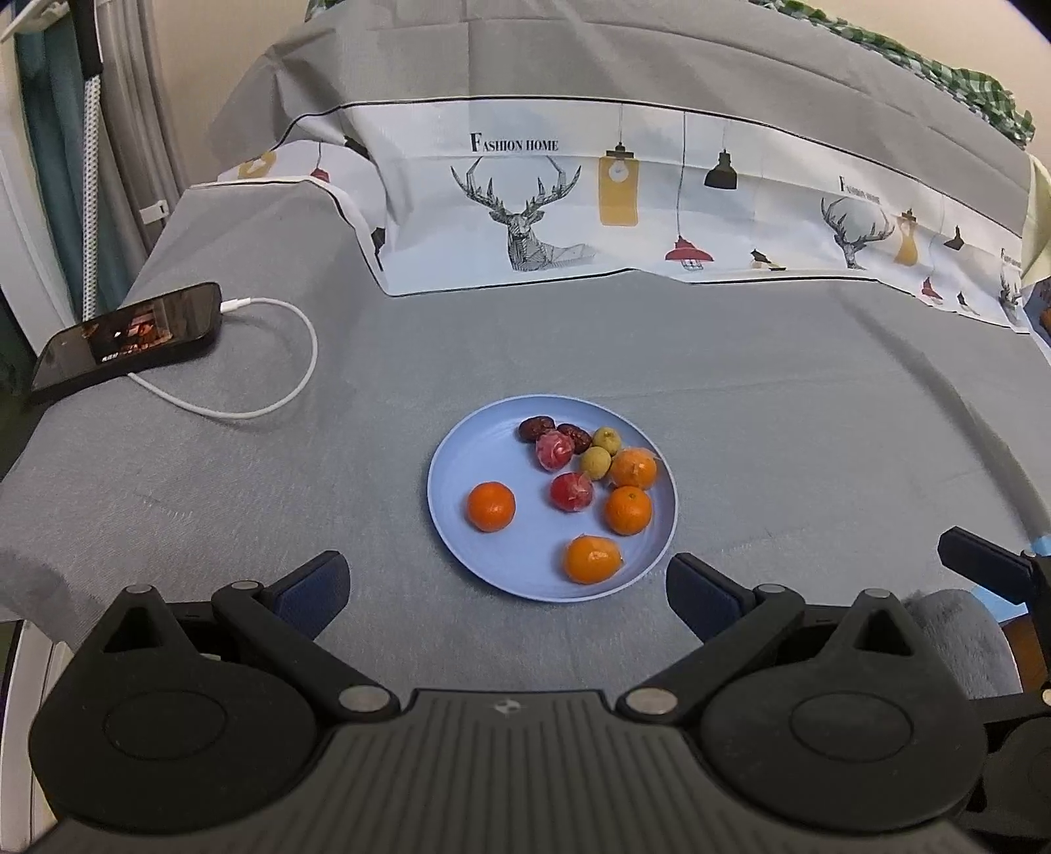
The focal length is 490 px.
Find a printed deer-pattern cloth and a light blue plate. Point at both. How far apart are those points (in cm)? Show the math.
Printed deer-pattern cloth: pixel (592, 217), depth ≈ 66.6 cm
Light blue plate: pixel (473, 546), depth ≈ 35.8 cm
Difference in the image plane ≈ 43.3 cm
Depth difference = 66.6 − 35.8 = 30.8 cm
Distance = √(difference in the image plane² + depth difference²) = √(43.3² + 30.8²) = 53.1 cm
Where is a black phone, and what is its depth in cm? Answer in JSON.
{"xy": [129, 339], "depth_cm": 25.2}
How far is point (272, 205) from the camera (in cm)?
40.3
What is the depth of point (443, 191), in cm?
60.6
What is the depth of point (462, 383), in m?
0.48
